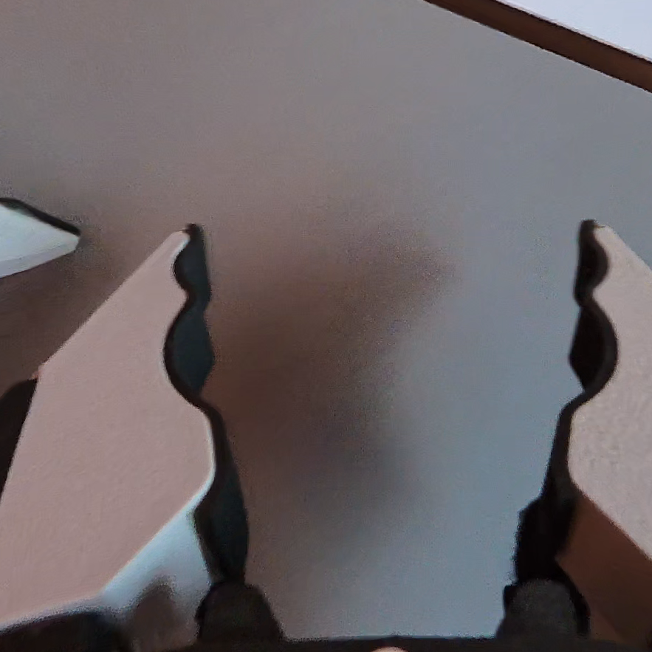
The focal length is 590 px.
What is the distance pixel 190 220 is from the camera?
180 mm

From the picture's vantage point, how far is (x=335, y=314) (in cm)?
17.0

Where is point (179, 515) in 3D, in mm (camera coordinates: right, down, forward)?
(-16, 21, 73)

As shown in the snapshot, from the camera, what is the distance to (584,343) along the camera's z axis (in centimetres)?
10.1

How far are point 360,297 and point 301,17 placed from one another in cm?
9.9

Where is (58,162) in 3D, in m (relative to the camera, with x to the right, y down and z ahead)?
(-0.079, -0.051, 0.188)

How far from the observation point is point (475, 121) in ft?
0.581

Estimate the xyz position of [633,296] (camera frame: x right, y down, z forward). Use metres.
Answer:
(0.054, -0.005, 0.098)

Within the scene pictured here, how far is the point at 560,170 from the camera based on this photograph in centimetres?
17.1

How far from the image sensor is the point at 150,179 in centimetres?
18.4

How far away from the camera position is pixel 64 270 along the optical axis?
7.12 inches

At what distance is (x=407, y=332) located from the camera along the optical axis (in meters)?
0.166

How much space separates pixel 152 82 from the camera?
0.628 feet
